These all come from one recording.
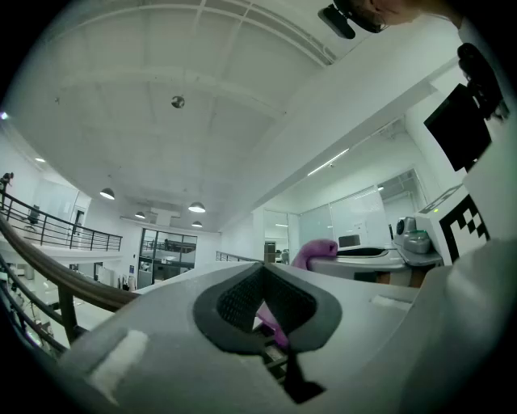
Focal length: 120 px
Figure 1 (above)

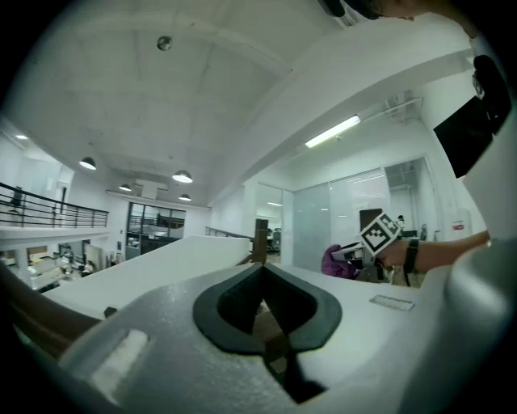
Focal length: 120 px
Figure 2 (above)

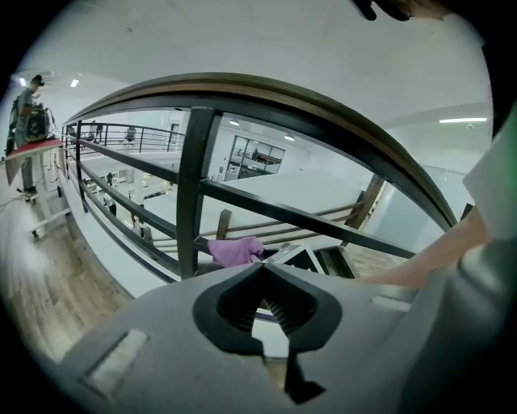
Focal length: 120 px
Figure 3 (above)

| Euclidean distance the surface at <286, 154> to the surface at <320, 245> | 616 centimetres |
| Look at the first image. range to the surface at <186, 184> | 423 centimetres |
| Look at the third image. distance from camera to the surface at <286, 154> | 672 centimetres |
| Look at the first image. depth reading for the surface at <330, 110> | 103 centimetres |
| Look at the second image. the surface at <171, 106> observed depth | 193 centimetres |
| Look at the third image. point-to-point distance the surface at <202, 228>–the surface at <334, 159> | 392 centimetres |
